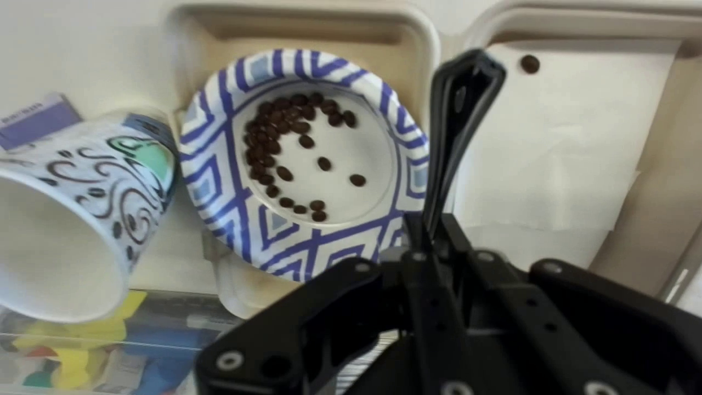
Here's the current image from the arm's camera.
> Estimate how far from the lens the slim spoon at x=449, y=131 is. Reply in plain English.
The slim spoon at x=449, y=131 sits about 0.141 m away.
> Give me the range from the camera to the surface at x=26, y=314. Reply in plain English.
Close to 0.197 m.
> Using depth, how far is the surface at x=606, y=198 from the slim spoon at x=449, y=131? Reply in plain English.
It comes to 0.185 m.
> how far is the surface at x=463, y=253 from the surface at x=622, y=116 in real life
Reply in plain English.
Just about 0.175 m.
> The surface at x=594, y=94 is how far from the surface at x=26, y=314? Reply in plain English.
Just about 0.323 m.
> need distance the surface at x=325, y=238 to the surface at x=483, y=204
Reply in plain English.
Estimated: 0.113 m.
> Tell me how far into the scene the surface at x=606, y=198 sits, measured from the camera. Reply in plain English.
About 0.267 m from the camera.
